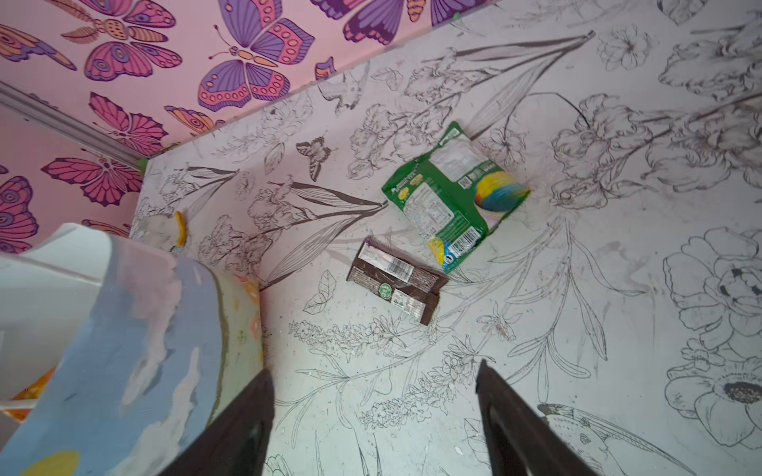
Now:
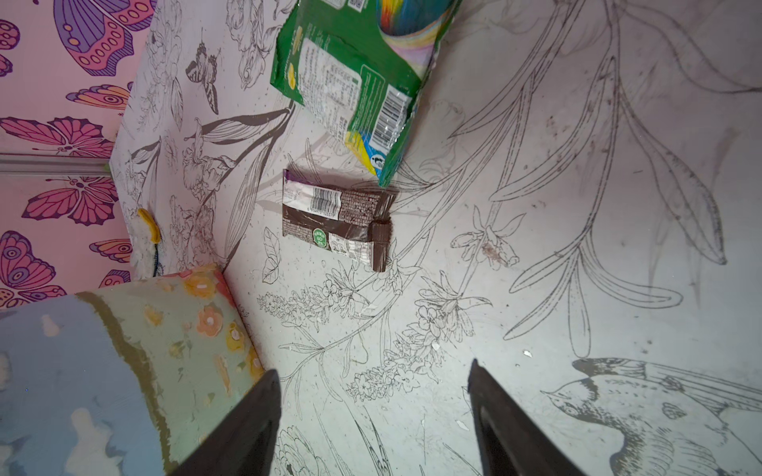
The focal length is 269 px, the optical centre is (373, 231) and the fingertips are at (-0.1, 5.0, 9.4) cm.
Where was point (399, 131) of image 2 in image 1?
[468, 249]
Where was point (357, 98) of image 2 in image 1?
[447, 223]
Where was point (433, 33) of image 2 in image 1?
[500, 216]
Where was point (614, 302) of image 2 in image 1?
[561, 371]
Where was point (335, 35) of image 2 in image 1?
[446, 191]
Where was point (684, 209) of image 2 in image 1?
[592, 331]
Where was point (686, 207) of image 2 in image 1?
[593, 330]
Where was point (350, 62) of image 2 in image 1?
[450, 205]
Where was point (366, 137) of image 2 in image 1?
[446, 243]
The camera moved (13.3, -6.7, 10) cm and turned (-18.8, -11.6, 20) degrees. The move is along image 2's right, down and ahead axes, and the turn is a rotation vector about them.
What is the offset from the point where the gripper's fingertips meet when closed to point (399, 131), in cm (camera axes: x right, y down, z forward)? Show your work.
Match in image 1: (468, 249)
Lens distortion: small
With the camera's turn undone = (468, 249) rotated by (18.8, 11.6, -20) degrees = (526, 107)
Shift in x = 526 - 399 = 127 px
Pixels from centre = 526 - 373 = 153 px
Depth = (focal length * move right - pixels from centre * move ahead) / shift = (269 * 13.3 - 153 * 10) / 127 = (3577.7 - 1530) / 127 = 2047.7 / 127 = 16.1 cm
Right of the camera: about 1.5 cm
Down from the camera: about -5.6 cm
Offset = (right, down, depth) - fingertips = (1.5, -5.6, 16.1) - (-0.1, 5.0, 9.4) = (1.6, -10.6, 6.7) cm
Would closing now pinch that exact spot? no
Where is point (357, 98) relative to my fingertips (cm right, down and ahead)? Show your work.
Match in image 1: (447, 223)
Lens distortion: small
With the camera's turn undone = (447, 223) rotated by (18.8, 11.6, -20) degrees = (493, 86)
Shift in x = 493 - 357 = 136 px
Pixels from centre = 493 - 373 = 120 px
Depth = (focal length * move right - pixels from centre * move ahead) / shift = (269 * 13.3 - 120 * 10) / 136 = (3577.7 - 1200) / 136 = 2377.7 / 136 = 17.5 cm
Right of the camera: about -1.0 cm
Down from the camera: about -8.1 cm
Offset = (right, down, depth) - fingertips = (-1.0, -8.1, 17.5) - (-0.1, 5.0, 9.4) = (-0.9, -13.1, 8.1) cm
Would closing now pinch that exact spot? no
